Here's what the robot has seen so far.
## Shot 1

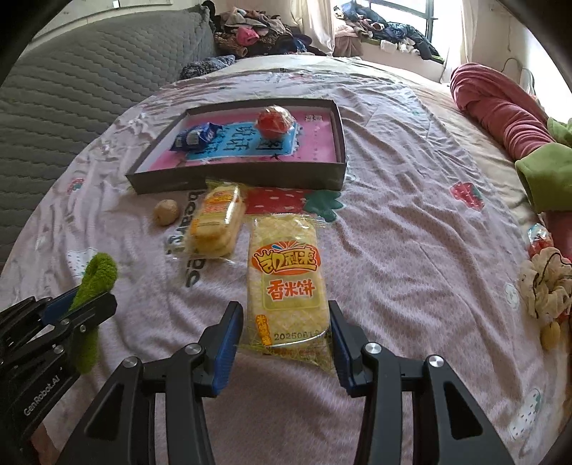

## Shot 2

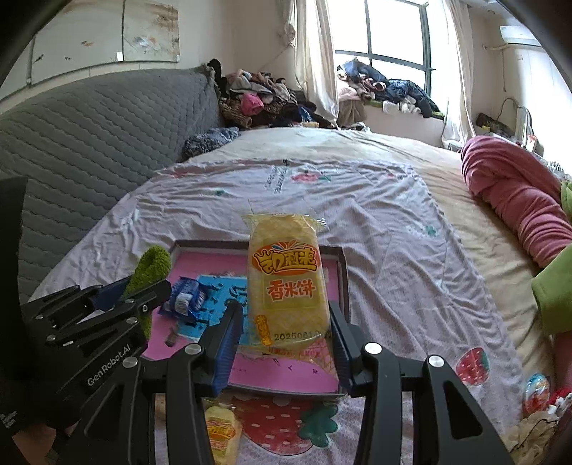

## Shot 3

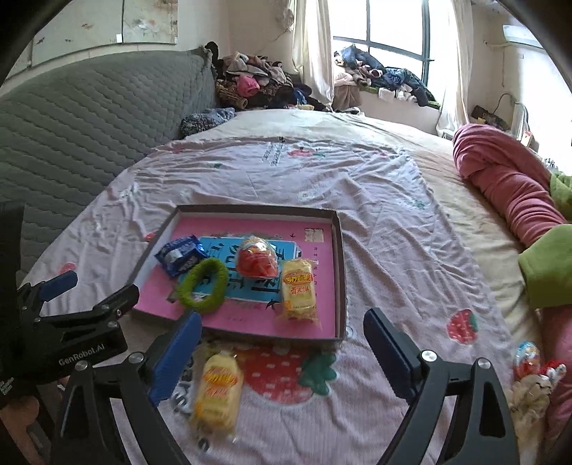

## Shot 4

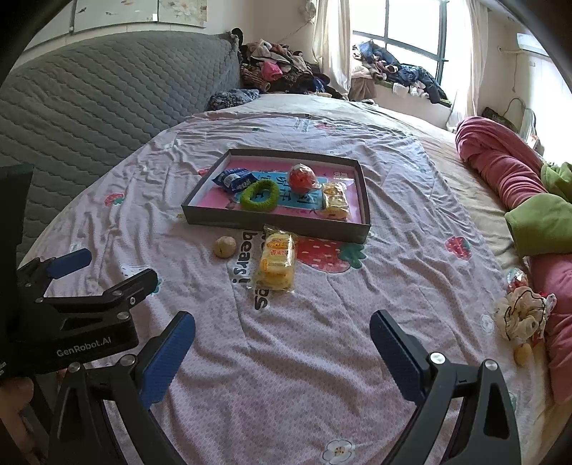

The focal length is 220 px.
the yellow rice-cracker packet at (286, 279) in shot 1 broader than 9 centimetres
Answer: no
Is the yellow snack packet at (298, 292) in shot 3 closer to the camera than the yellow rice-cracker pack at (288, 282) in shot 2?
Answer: no
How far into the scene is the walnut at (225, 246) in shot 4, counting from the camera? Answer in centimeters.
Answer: 29.3 centimetres
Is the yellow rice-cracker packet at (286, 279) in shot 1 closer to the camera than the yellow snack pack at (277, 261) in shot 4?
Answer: yes
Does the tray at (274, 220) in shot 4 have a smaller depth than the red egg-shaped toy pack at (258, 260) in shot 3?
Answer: no
